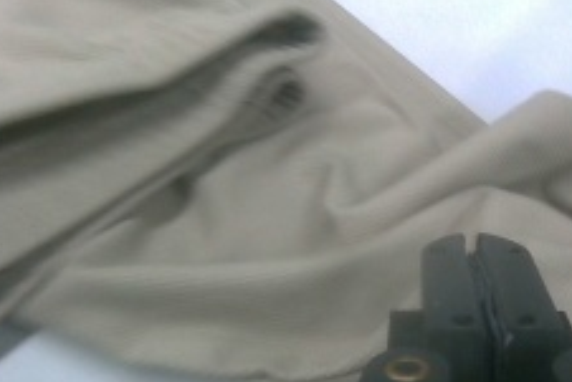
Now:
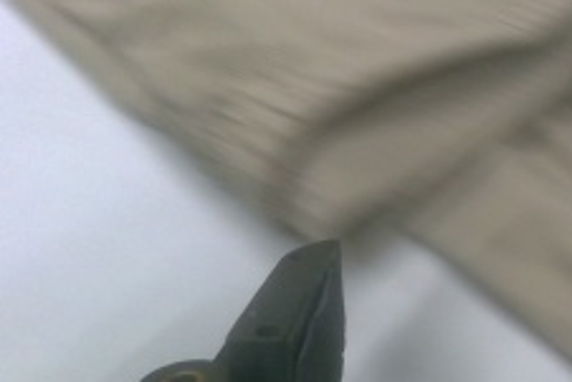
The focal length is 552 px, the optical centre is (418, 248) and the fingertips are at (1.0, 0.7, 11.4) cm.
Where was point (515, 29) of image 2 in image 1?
[135, 68]
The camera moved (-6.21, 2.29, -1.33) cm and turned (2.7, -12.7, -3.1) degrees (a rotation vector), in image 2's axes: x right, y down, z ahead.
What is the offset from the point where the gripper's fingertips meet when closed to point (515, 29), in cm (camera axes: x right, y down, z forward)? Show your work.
Same point in image 1: (135, 68)
Lens distortion: small
Corrected for the turn = (135, 68) rotated by (-2.7, 12.7, 3.1) degrees = (287, 99)
Disparity in x = 287 - 515 = -228 px
Pixels from centre = 287 - 418 = -131 px
Depth = (focal length * move right - pixels from centre * move ahead) / disparity = (552 * (-6.21) - (-131) * (-1.33)) / (-228) = (-3427.92 - 174.23) / (-228) = -3602.15 / (-228) = 15.8 cm
Right of the camera = (x - centre x) * depth / focal length = (515 - 418) * 15.8 / 552 = 2.8 cm
Down from the camera = (y - centre y) * depth / focal length = (29 - 248) * 15.8 / 552 = -6.3 cm
Offset = (right, down, depth) - fingertips = (2.8, -6.3, 15.8) - (1.0, 0.7, 11.4) = (1.8, -7.0, 4.4) cm
Between the fingers? no
